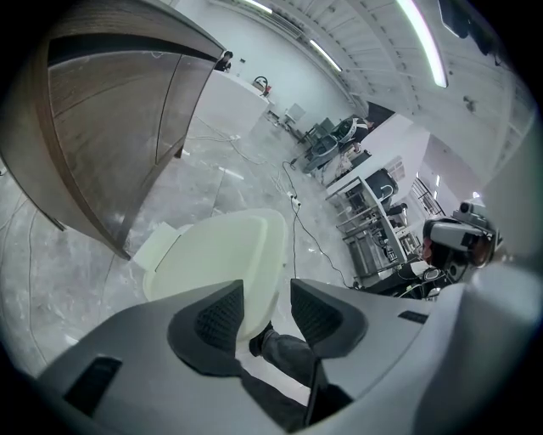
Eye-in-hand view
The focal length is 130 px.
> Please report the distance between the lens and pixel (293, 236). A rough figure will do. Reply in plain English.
Pixel (293, 236) is at a depth of 1.2m.
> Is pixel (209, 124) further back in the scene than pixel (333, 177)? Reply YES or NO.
NO
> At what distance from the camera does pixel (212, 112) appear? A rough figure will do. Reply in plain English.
Pixel (212, 112) sits 1.1m from the camera.
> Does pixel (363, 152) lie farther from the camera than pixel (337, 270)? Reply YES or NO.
YES
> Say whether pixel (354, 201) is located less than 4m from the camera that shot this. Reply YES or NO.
YES
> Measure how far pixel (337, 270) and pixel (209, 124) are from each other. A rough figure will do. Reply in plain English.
Measured point to point, pixel (337, 270) and pixel (209, 124) are 2.3m apart.
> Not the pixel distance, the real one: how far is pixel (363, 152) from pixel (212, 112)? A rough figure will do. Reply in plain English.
Taking depth into account, pixel (363, 152) and pixel (212, 112) are 3.2m apart.
